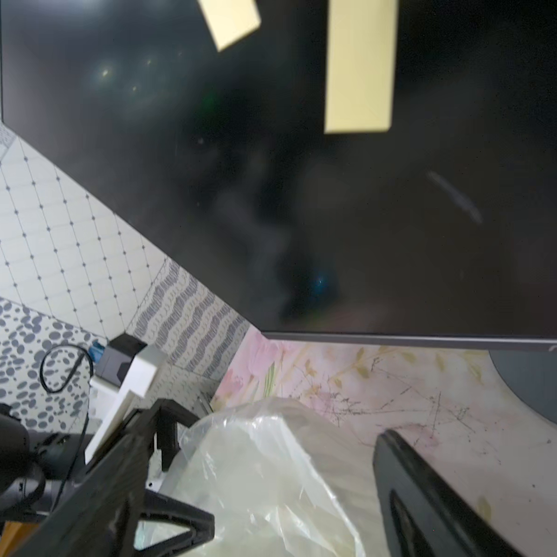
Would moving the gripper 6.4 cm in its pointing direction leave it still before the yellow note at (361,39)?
nope
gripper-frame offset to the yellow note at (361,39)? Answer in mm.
30 mm right, 105 mm up, 51 mm forward
